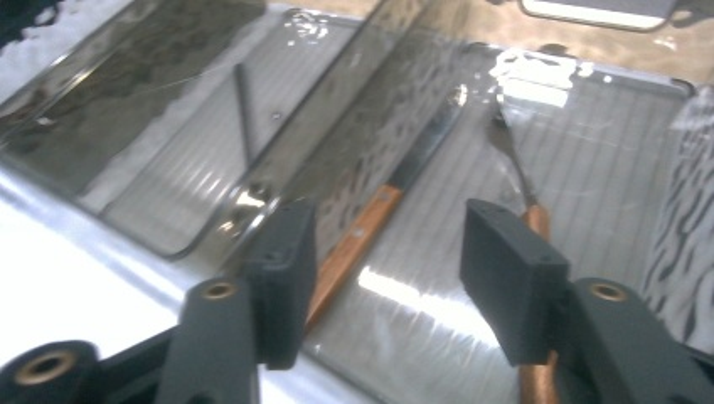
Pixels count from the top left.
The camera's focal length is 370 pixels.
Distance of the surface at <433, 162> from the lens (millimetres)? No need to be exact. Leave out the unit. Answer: 234
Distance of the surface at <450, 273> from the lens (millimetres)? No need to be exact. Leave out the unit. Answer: 196
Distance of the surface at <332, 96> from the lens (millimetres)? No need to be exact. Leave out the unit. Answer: 196
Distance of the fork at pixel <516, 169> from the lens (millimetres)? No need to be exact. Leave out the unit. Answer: 223
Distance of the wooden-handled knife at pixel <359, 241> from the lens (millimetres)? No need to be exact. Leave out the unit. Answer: 207
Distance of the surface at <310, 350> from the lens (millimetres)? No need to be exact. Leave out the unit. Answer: 188
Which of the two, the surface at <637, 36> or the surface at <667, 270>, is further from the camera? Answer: surface at <637, 36>
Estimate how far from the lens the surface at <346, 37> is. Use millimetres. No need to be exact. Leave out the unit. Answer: 321
